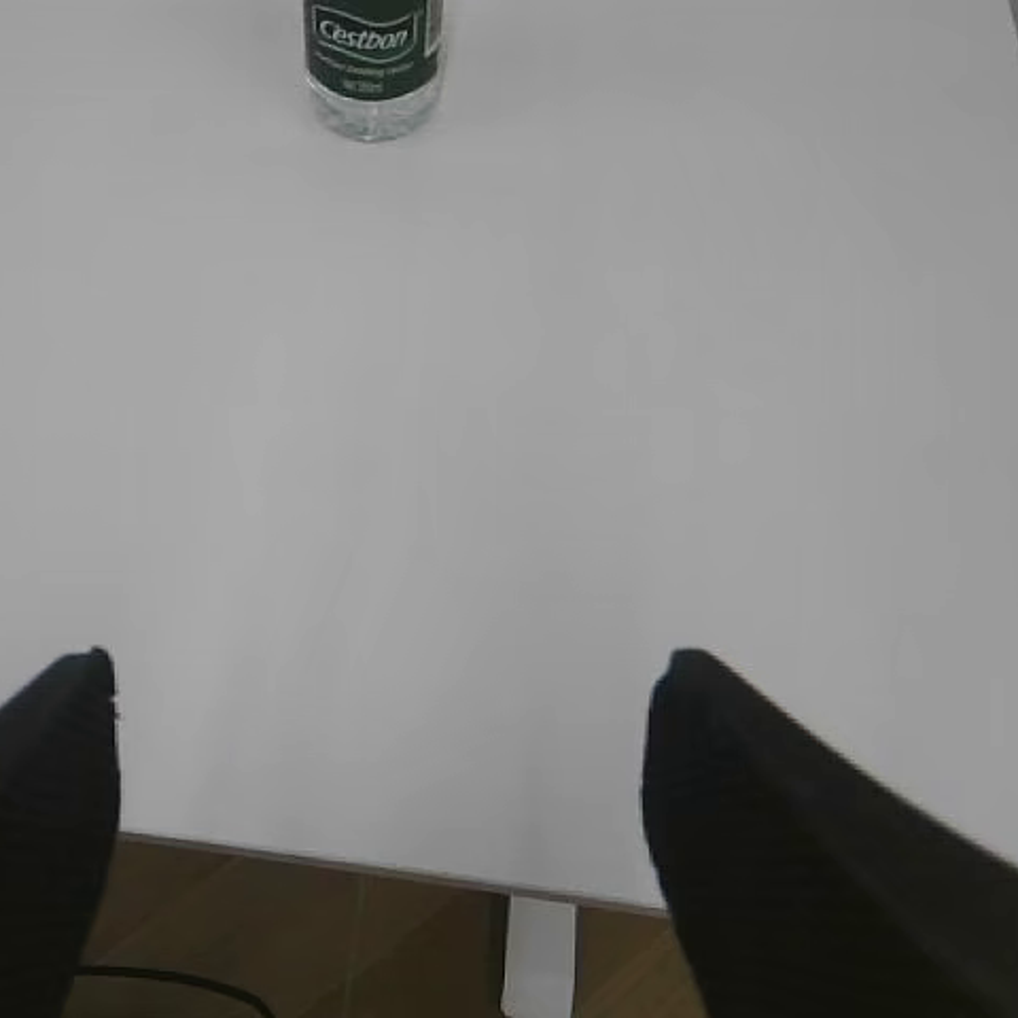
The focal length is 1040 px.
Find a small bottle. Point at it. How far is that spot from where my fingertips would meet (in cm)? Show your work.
Where the fingertips would meet: pixel (374, 688), depth ≈ 12.1 cm
Small bottle: pixel (376, 62), depth ≈ 41.8 cm
Ahead = object depth − fingertip depth = 41.8 − 12.1 = 29.7 cm
Right of the fingertips ≈ -0.2 cm
Down from the fingertips ≈ -18.8 cm
Total distance = √(ahead² + right² + down²) = √(29.7² + (-0.2)² + (-18.8)²) = 35.2 cm
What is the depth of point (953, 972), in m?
0.062
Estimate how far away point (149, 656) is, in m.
0.339
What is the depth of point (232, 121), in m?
0.460
